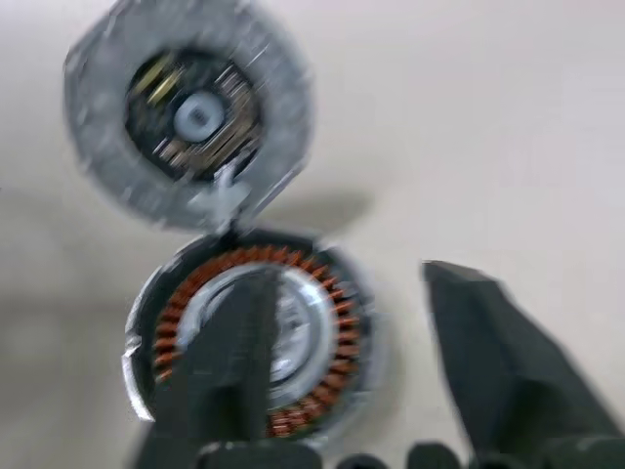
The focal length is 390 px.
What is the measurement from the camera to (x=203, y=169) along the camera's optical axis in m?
0.148

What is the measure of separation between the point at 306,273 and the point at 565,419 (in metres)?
0.105

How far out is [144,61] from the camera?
0.420 feet

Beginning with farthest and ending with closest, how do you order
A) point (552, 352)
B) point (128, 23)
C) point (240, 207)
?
point (240, 207) > point (128, 23) > point (552, 352)

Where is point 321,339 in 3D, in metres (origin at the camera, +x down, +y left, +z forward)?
(0.040, -0.005, 0.149)

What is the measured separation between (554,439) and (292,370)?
0.318 feet

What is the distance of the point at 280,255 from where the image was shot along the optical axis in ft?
0.528

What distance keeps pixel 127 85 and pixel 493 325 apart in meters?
0.133

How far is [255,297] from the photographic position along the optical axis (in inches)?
3.24

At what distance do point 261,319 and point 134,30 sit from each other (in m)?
0.106

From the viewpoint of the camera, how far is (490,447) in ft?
0.237

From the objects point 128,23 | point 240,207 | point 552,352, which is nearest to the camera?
point 552,352

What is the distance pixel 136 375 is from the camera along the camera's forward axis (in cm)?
14.1

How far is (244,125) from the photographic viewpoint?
0.478 ft

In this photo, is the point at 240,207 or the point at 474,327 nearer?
the point at 474,327

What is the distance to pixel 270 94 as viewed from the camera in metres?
0.144

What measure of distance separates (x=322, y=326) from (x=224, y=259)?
4.9cm

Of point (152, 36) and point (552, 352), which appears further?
point (152, 36)

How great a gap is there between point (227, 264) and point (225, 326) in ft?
0.274

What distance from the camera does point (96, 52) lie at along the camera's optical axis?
0.122 m

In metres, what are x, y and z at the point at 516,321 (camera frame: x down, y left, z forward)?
(0.017, -0.041, 0.075)

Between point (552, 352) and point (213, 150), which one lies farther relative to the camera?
point (213, 150)

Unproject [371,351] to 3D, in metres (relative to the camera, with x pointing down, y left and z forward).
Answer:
(0.045, -0.024, 0.150)
